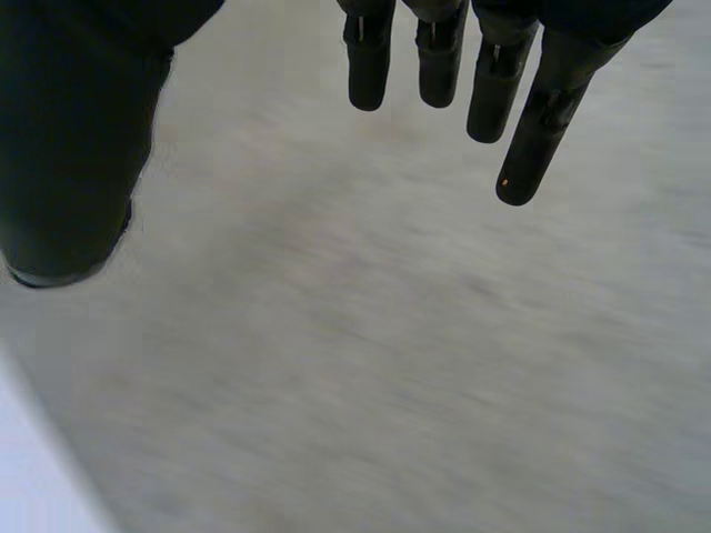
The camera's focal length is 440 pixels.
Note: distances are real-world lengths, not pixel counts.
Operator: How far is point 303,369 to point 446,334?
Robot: It comes to 20.1 cm.
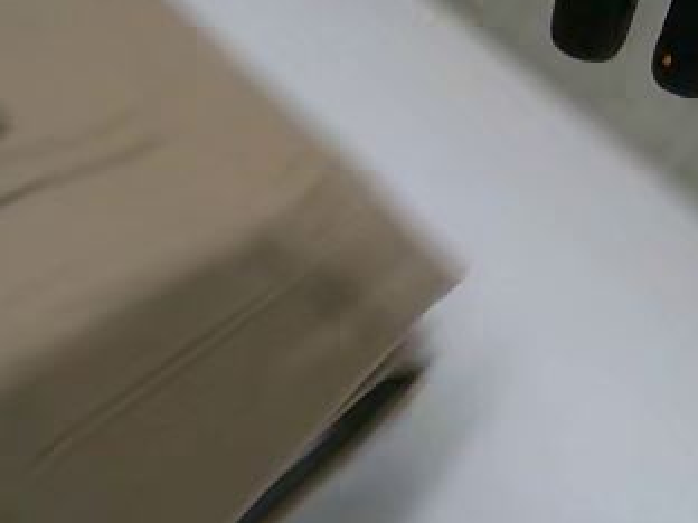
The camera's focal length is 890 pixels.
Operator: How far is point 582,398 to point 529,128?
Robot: It comes to 24.9 cm.
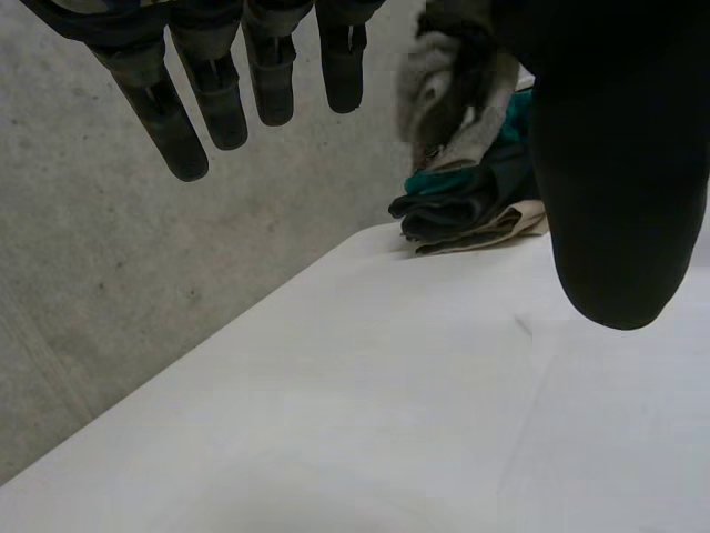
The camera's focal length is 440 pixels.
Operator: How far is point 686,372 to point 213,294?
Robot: It comes to 63.8 cm.
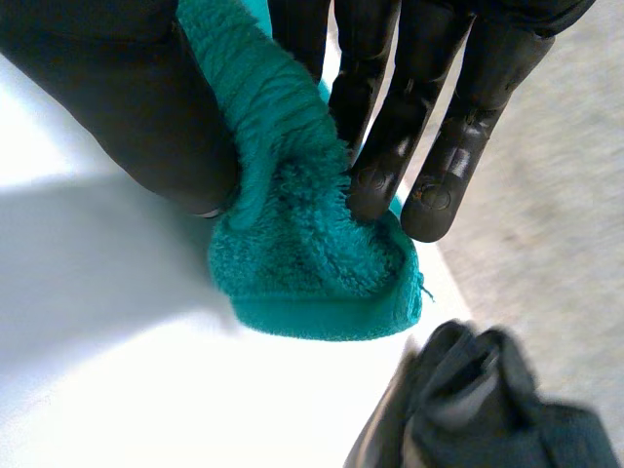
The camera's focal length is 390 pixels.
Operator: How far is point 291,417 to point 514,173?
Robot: It comes to 47.9 cm.
